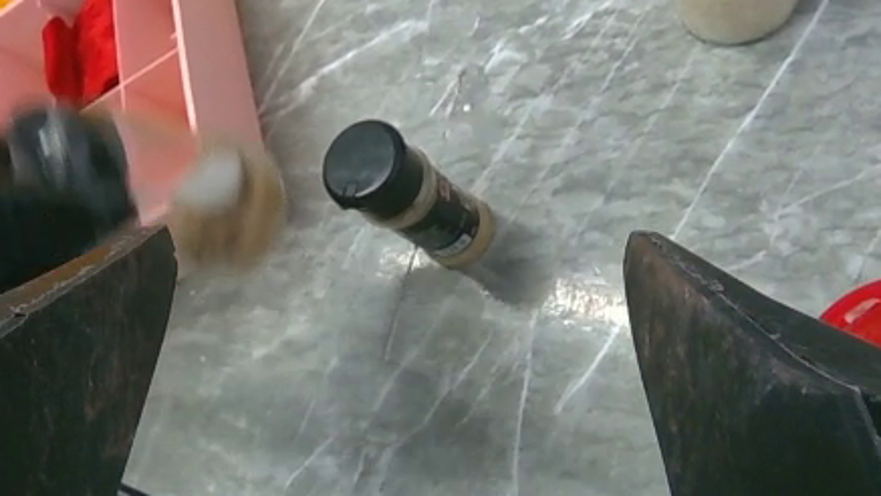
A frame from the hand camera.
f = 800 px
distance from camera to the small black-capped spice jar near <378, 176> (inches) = 13
